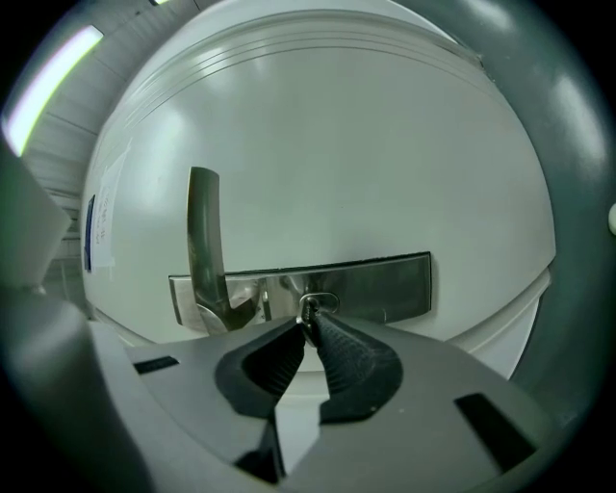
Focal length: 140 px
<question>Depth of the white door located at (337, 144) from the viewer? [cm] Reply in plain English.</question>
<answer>Its depth is about 16.4 centimeters.</answer>
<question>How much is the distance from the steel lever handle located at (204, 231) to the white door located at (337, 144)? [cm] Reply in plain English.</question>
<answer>I get 17.7 centimeters.</answer>
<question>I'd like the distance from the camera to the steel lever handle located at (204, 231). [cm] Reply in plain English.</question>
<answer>It's 9.8 centimeters away.</answer>
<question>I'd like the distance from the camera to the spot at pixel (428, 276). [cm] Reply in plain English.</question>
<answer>Maybe 14.7 centimeters.</answer>
